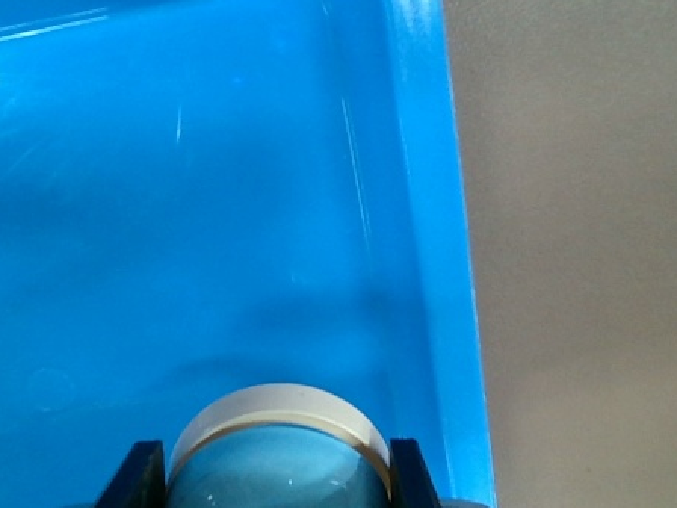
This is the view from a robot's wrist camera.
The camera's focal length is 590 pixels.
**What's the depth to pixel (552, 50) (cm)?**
roughly 17.6 cm

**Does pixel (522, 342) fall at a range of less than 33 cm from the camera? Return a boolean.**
true

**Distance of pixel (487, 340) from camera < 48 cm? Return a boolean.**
true

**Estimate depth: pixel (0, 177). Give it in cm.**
roughly 16.6 cm

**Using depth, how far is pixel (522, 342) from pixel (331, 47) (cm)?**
roughly 11.9 cm

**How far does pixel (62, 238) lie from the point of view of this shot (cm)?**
roughly 17.4 cm

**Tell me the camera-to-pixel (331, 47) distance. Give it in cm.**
roughly 16.4 cm

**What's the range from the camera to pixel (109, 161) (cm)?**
roughly 16.8 cm

